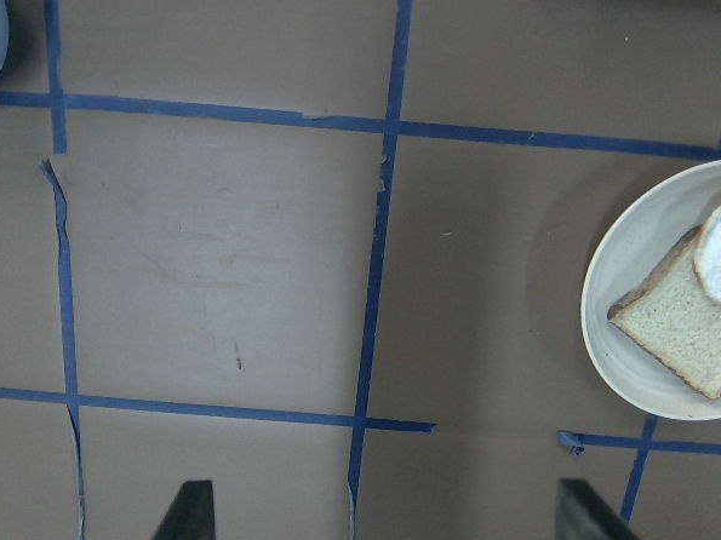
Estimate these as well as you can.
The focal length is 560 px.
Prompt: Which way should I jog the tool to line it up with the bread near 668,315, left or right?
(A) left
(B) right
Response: B

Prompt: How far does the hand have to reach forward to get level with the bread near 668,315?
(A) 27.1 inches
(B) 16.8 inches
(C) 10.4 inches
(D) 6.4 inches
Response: C

